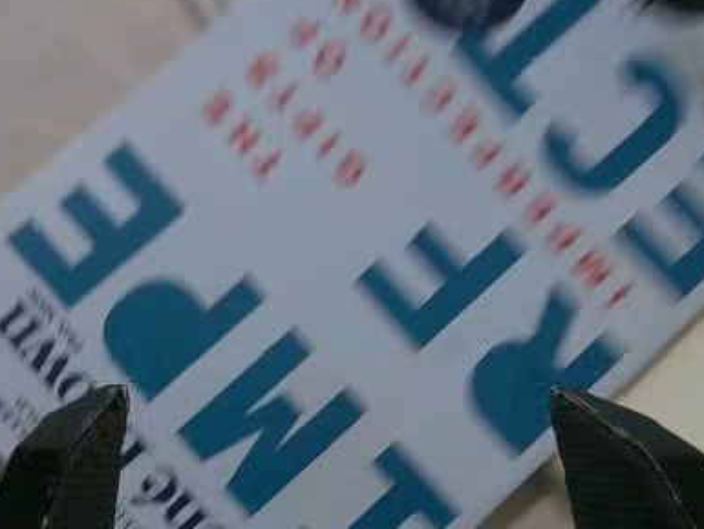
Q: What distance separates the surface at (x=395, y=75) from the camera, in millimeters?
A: Around 206 millimeters
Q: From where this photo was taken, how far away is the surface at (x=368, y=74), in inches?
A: Around 8.1 inches
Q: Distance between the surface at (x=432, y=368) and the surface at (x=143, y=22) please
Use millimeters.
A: Around 170 millimeters
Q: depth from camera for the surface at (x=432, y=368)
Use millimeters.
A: Around 197 millimeters
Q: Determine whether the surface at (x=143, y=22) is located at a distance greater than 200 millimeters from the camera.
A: Yes
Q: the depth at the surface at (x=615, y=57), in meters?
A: Around 0.213 meters
